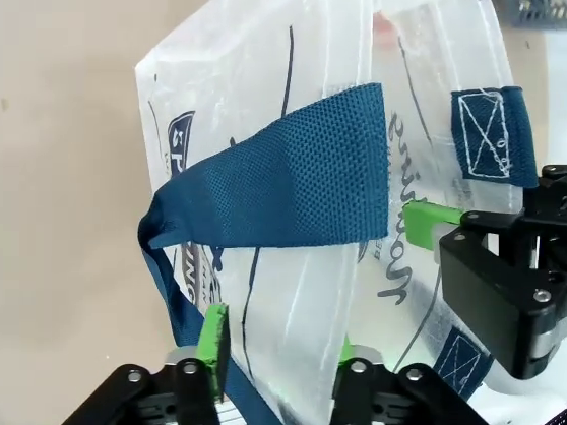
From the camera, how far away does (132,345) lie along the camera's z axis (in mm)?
382

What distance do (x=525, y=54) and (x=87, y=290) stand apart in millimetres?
729

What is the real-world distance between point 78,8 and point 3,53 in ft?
0.284

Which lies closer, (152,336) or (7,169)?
(7,169)

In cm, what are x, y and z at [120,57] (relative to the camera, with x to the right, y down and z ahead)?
(-15.4, -14.6, 30.3)

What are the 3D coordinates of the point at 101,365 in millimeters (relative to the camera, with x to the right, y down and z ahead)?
(-215, 181, 373)

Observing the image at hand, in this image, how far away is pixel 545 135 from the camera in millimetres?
562

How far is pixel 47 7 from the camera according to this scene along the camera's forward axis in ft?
0.856

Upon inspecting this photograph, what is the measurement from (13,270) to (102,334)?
12.2 cm

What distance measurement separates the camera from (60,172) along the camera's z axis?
0.310 metres

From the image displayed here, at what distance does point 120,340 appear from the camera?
37.5cm

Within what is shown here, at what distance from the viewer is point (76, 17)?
0.276 metres

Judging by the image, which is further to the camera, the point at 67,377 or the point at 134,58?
the point at 67,377

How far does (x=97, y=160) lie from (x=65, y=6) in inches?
6.21

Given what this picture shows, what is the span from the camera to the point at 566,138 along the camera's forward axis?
574mm

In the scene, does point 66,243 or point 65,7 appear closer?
point 65,7

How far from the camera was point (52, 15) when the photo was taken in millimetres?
265

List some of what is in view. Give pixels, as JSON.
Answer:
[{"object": "navy strap", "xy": [290, 181]}]
